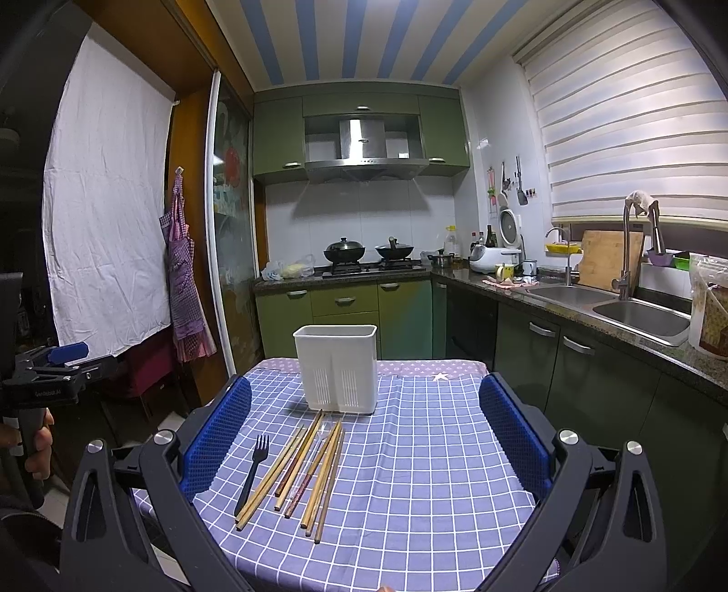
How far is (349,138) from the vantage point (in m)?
2.009

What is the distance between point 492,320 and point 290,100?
7.064ft

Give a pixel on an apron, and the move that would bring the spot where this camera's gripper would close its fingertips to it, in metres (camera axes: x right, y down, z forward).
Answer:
(184, 283), offset (-0.909, -0.127, 1.111)

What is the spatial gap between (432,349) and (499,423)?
212.6cm

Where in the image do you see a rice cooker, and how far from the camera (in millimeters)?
(489, 251), 1589 millimeters

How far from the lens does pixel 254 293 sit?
6.286 feet

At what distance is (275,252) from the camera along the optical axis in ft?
7.871

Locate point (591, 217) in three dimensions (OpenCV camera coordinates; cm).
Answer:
(119.6, -43.0, 104.2)

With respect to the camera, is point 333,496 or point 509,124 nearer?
point 333,496

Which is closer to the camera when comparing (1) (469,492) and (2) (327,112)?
(1) (469,492)

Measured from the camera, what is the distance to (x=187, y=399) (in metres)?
1.530

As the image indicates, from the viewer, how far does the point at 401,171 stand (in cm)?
210.5

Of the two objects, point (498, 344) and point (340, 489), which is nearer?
point (340, 489)

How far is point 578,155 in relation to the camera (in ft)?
3.401

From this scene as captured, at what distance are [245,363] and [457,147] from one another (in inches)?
90.63

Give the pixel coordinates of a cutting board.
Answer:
[608, 260]

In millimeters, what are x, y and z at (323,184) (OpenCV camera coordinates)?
(-331, -1032, 2327)

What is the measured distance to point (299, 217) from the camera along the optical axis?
236.6 centimetres

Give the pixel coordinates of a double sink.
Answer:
(637, 314)

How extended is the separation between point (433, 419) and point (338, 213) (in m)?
2.185

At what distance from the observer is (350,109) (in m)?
1.856
